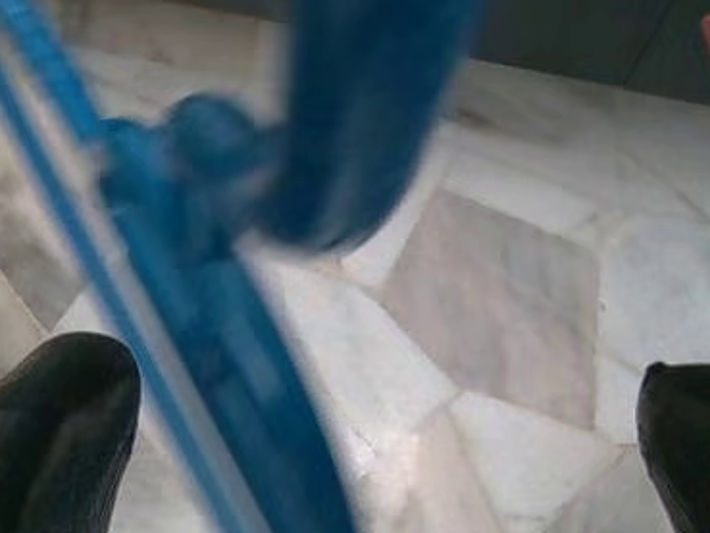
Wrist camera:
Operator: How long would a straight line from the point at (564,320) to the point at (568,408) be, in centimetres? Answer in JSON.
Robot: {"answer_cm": 11.8}
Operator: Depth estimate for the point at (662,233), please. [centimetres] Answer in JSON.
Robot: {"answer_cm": 107.7}
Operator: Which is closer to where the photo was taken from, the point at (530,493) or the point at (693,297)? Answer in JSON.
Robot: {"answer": "point at (530,493)"}
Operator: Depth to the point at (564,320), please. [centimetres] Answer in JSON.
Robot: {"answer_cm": 99.0}
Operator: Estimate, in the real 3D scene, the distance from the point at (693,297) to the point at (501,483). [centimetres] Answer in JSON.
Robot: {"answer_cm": 37.5}
